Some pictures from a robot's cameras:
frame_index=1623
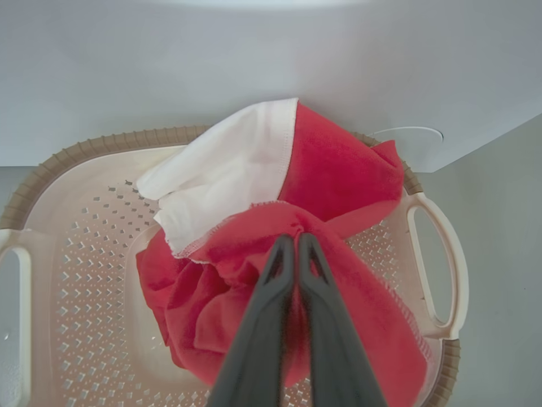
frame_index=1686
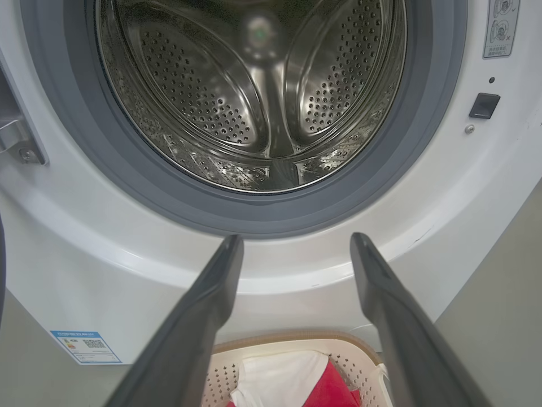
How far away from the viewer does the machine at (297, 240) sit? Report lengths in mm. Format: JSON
{"answer_mm": 357}
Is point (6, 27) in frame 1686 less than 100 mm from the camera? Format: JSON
{"answer": false}
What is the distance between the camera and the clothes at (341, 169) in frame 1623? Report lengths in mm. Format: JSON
{"answer_mm": 226}
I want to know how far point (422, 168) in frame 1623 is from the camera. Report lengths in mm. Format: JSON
{"answer_mm": 335}
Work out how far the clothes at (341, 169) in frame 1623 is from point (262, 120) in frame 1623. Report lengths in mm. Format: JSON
{"answer_mm": 76}
